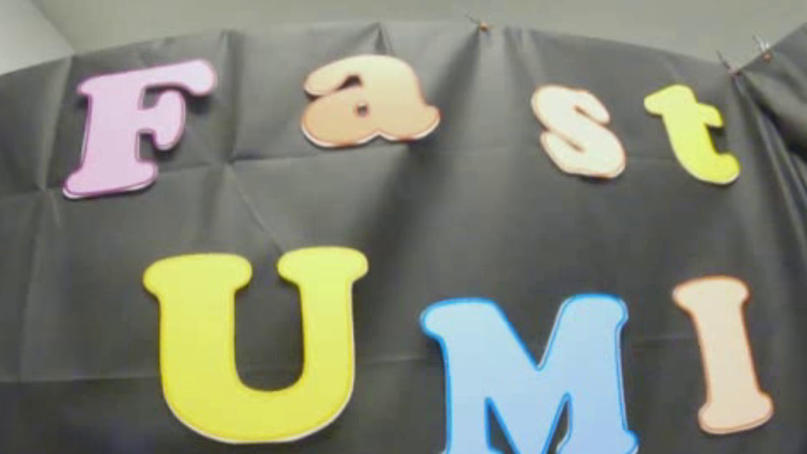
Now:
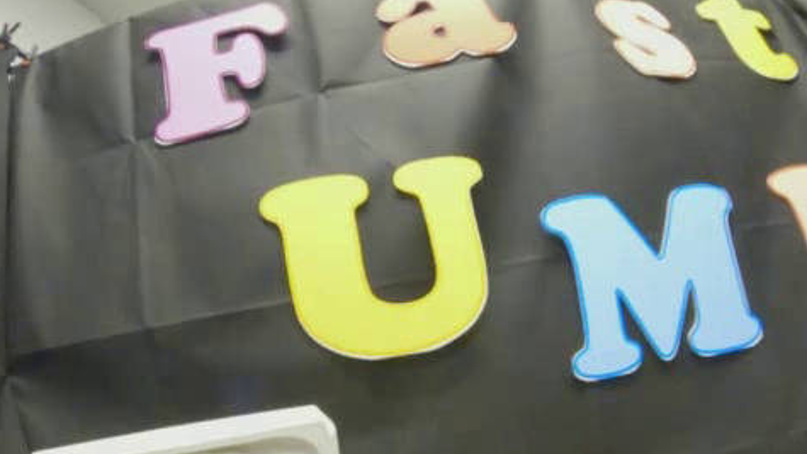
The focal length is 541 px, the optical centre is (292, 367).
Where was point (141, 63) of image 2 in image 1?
[70, 108]
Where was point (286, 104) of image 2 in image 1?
[194, 171]
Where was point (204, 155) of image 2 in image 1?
[107, 213]
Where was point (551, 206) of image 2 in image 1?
[434, 307]
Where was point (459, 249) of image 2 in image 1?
[331, 343]
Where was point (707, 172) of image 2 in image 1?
[609, 281]
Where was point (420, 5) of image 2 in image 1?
[350, 80]
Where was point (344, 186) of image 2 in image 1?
[228, 266]
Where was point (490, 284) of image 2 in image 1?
[356, 381]
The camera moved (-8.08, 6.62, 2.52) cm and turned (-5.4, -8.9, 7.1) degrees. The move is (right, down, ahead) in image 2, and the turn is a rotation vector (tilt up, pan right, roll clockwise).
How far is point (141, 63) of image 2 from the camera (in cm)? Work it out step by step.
In image 1: (70, 108)
Lens distortion: too large to triangulate
Depth by eye ≈ 97.8 cm
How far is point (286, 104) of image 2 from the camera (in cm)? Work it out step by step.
In image 1: (194, 171)
Lens distortion: too large to triangulate
Depth by eye ≈ 89.1 cm
